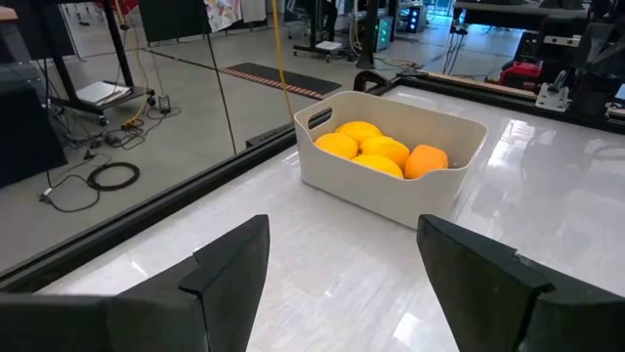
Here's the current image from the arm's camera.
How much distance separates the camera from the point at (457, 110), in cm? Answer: 62.3 centimeters
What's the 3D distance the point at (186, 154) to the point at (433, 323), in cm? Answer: 214.5 centimeters
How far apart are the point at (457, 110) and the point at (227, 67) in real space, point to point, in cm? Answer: 375.5 centimeters
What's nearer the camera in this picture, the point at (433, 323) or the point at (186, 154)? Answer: the point at (433, 323)
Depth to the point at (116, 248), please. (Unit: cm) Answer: 29.9 centimeters
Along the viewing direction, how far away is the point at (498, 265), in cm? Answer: 6.8 centimeters
